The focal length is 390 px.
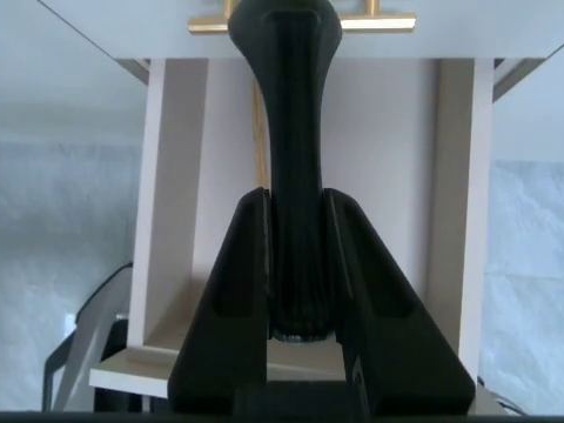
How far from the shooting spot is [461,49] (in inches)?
12.89

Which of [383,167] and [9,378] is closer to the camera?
[383,167]

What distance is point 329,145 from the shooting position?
0.524m

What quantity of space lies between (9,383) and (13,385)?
0.040ft

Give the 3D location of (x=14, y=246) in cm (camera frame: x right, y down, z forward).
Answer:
(-72.0, 9.3, 100.6)

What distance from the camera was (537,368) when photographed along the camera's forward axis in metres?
0.866

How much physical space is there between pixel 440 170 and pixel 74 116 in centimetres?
53.1

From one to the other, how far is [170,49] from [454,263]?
340mm

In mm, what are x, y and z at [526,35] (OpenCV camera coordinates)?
(189, -136, 301)

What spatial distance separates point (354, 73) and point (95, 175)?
0.752 meters

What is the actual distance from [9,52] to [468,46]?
15.77 inches

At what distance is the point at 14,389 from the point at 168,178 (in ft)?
3.238

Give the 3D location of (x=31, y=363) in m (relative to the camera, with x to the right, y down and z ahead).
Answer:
(-0.684, 0.415, 1.020)

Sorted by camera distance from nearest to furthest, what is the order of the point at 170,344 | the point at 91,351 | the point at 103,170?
the point at 170,344
the point at 91,351
the point at 103,170

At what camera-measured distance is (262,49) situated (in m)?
0.143

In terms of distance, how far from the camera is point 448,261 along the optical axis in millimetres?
416

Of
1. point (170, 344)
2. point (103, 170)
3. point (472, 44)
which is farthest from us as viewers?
point (103, 170)

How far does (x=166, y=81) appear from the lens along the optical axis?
1.398 feet

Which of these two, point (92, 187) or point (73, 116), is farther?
point (92, 187)

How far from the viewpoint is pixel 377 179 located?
0.517 m

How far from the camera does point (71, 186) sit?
98.5cm

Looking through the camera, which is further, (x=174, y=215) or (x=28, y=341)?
(x=28, y=341)

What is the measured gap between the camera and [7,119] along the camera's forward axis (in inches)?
23.62
